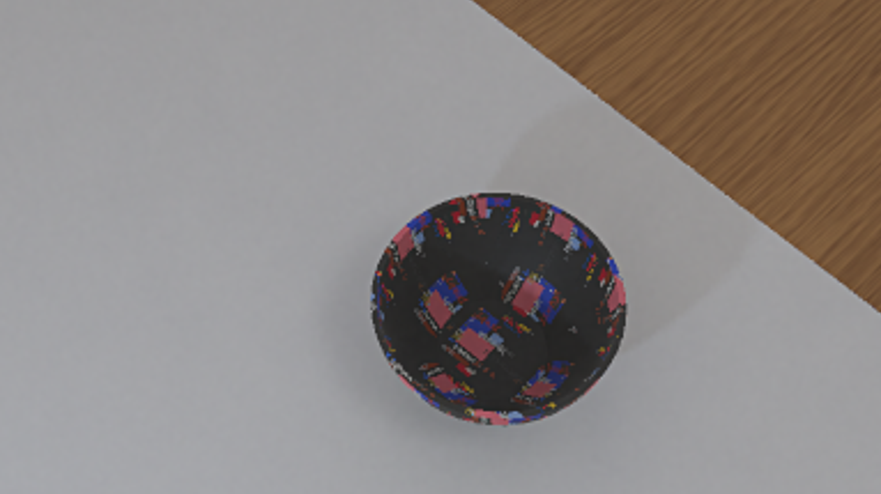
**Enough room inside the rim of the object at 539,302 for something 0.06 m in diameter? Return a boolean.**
True

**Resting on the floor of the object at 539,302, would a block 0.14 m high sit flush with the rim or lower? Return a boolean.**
False

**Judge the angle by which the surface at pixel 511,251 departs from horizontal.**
Approximately 59°.

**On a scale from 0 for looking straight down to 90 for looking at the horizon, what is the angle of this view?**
Approximately 30°.

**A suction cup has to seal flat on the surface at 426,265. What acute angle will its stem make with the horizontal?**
Approximately 28°.

